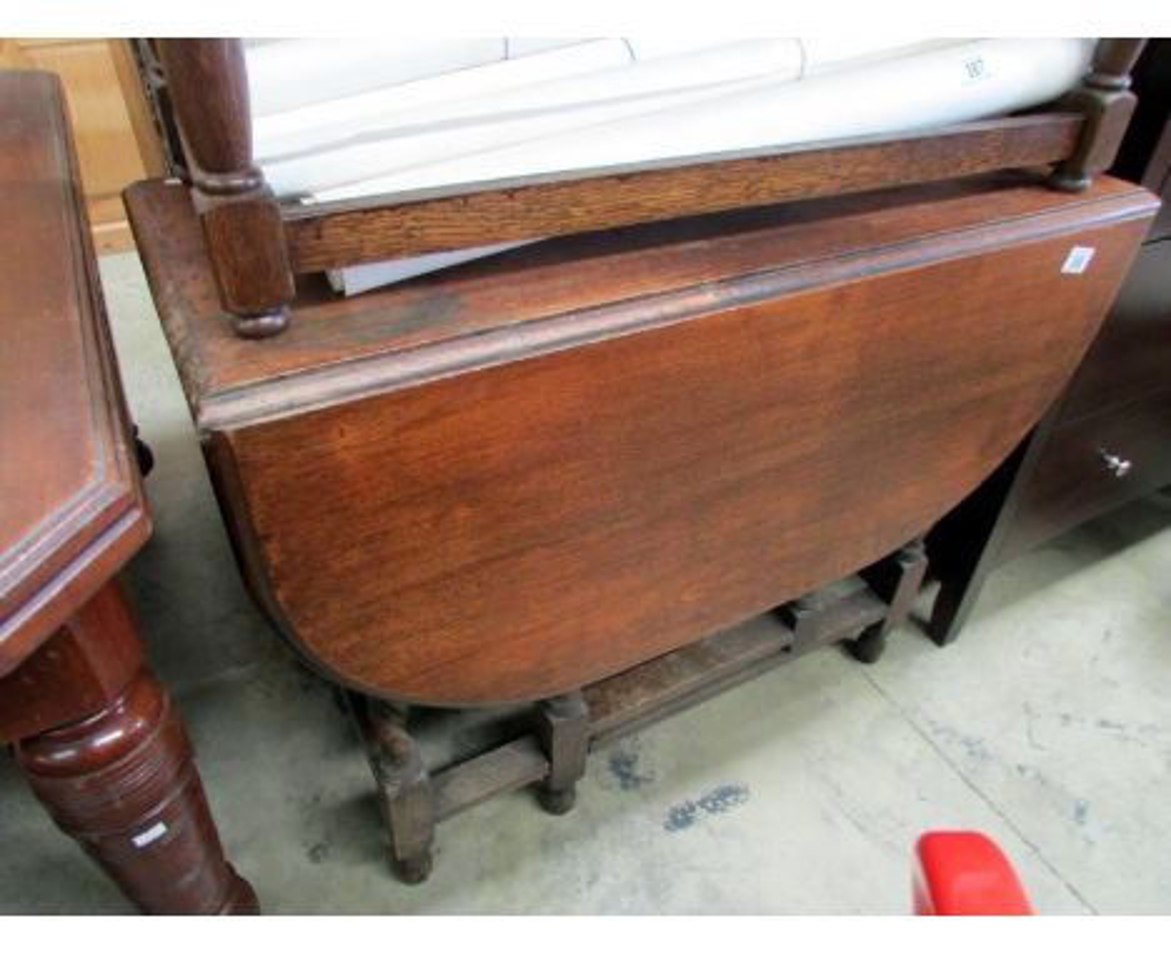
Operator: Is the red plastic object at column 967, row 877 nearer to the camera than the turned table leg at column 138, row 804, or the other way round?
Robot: the red plastic object
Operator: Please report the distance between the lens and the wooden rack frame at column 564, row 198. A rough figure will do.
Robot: about 109 centimetres
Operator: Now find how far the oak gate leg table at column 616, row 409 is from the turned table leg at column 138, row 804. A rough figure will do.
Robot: about 61 centimetres
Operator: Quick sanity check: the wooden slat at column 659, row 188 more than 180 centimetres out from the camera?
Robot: no
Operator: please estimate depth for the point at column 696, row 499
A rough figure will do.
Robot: about 132 centimetres
